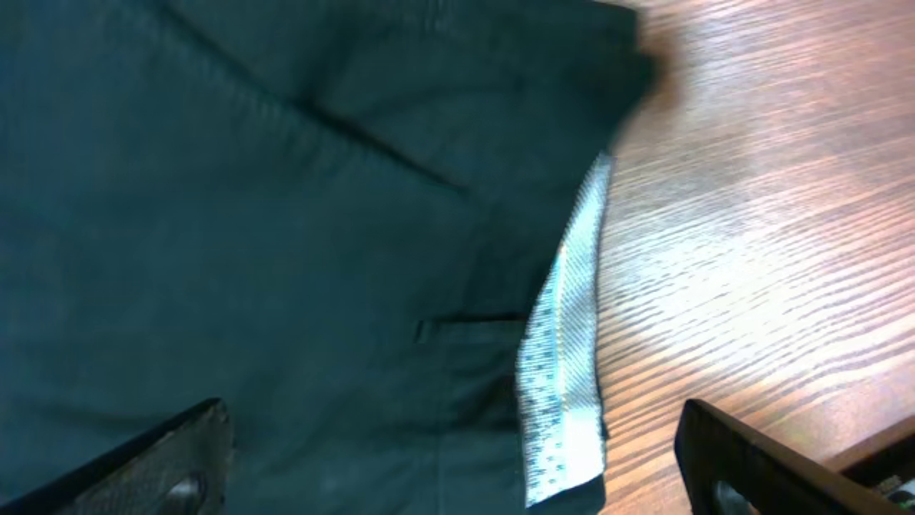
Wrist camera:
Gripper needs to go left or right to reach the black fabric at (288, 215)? Left
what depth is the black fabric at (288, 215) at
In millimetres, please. 189 millimeters
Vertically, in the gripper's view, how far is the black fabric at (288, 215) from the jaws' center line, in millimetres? 5 millimeters up
